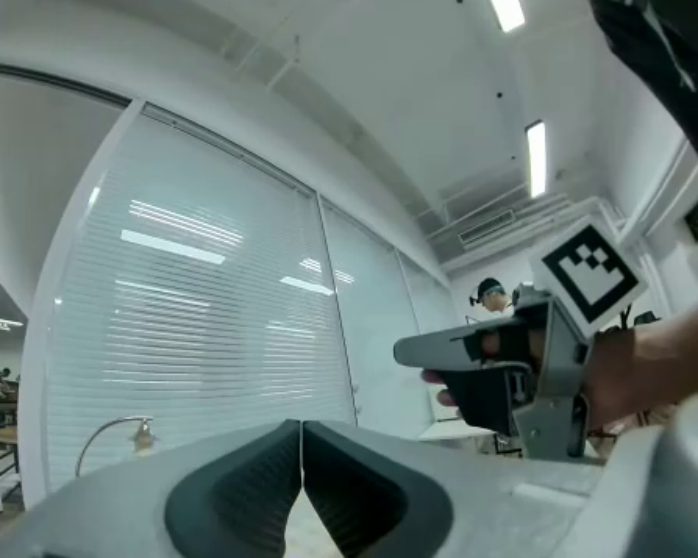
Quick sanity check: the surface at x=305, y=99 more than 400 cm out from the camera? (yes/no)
No
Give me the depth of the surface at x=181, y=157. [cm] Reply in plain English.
Relative to the camera, the surface at x=181, y=157 sits at a depth of 74.9 cm.
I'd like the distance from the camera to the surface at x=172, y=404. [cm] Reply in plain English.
The range from the camera to the surface at x=172, y=404 is 42.9 cm.
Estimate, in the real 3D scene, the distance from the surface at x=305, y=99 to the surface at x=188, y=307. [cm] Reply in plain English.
From the surface at x=305, y=99 to the surface at x=188, y=307 it is 203.6 cm.
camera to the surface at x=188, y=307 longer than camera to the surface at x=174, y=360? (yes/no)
Yes
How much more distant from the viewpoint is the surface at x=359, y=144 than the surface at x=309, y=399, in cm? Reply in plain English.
The surface at x=359, y=144 is more remote from the camera than the surface at x=309, y=399 by 153.2 cm.
